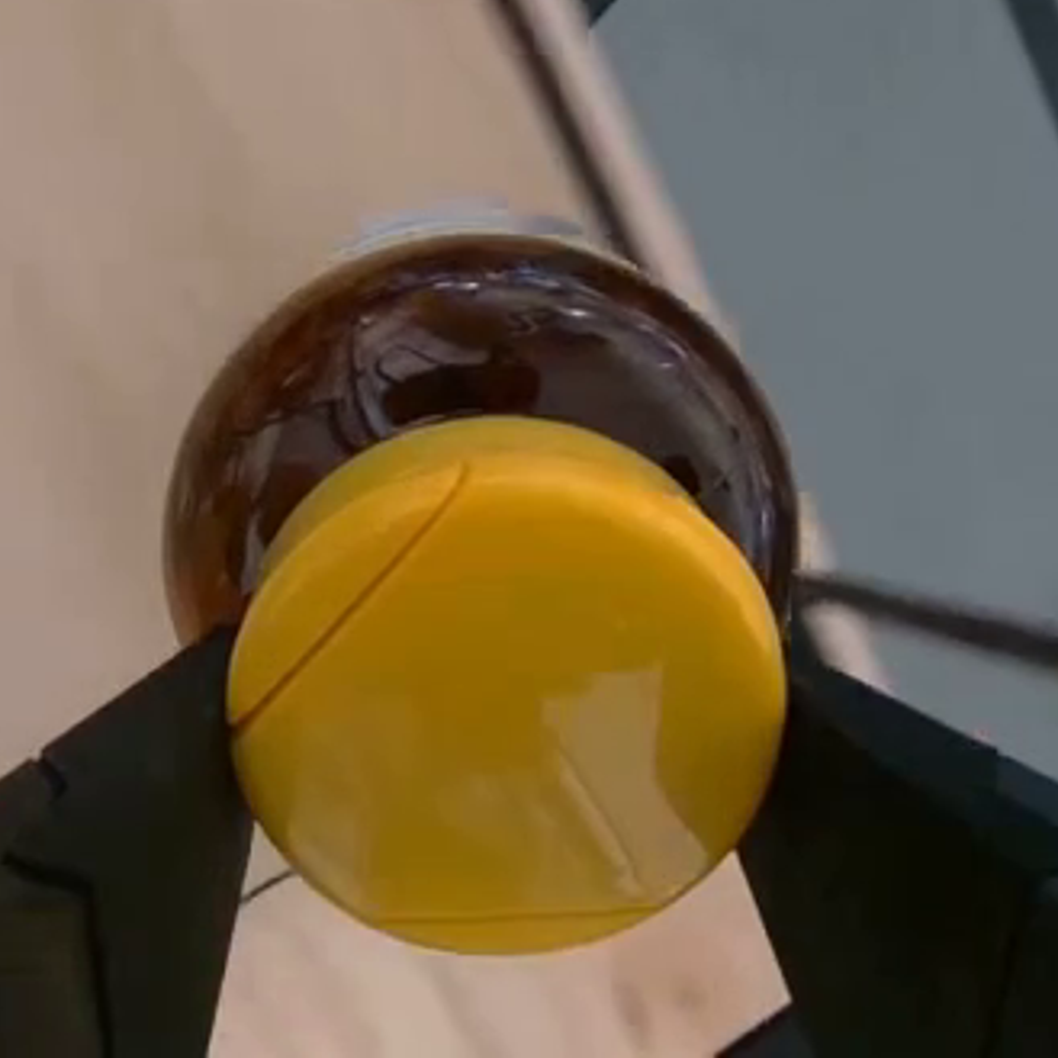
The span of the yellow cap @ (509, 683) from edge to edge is 46 millimeters.
